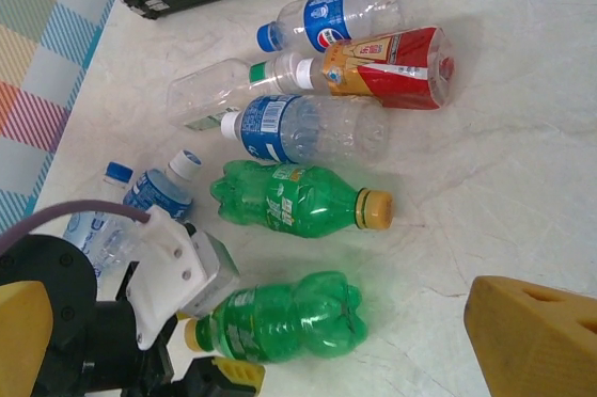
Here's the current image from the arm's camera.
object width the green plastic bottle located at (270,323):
5 cm
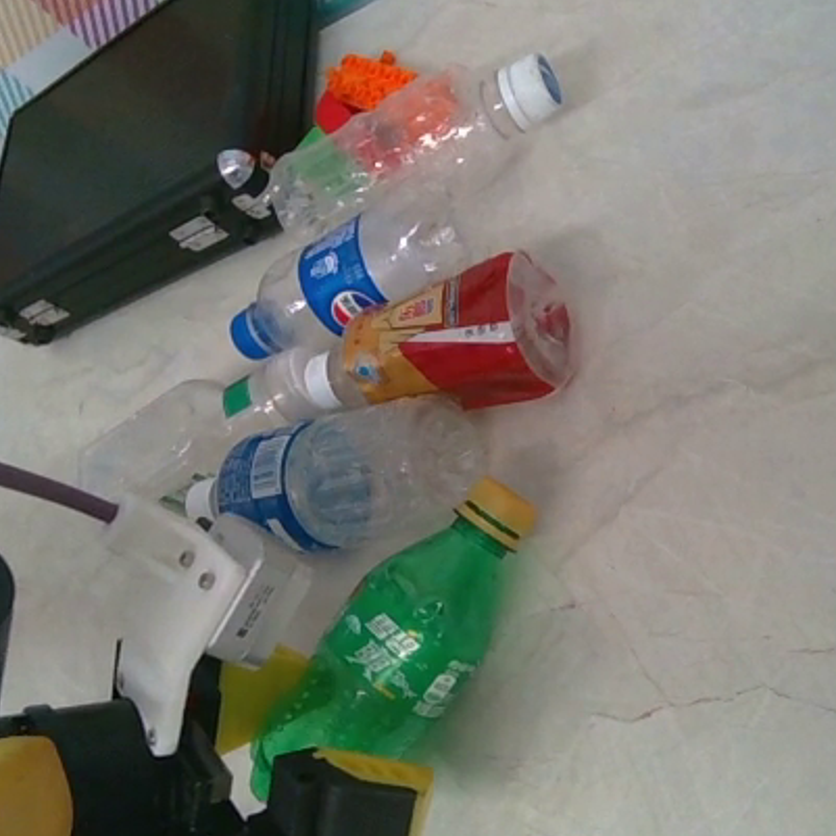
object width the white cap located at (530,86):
3 cm
